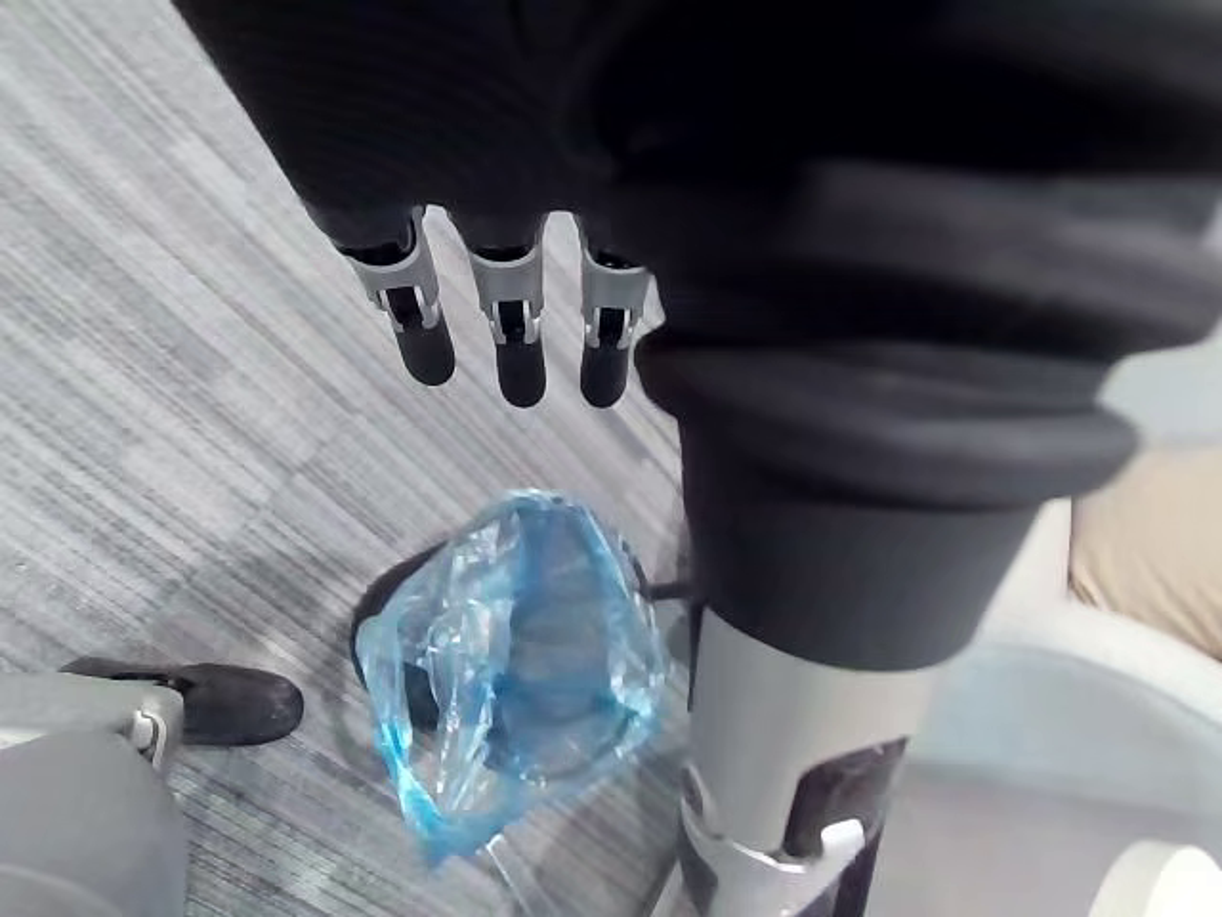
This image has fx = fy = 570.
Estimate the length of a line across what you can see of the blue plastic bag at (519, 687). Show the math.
Real size ≈ 20.4 cm
Opposite edges: (439, 550), (578, 789)
Size in the image = sqrt((578 - 439)^2 + (789 - 550)^2) = 276 px
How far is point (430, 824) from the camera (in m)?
0.328
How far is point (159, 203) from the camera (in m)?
0.549
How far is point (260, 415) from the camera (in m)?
0.573
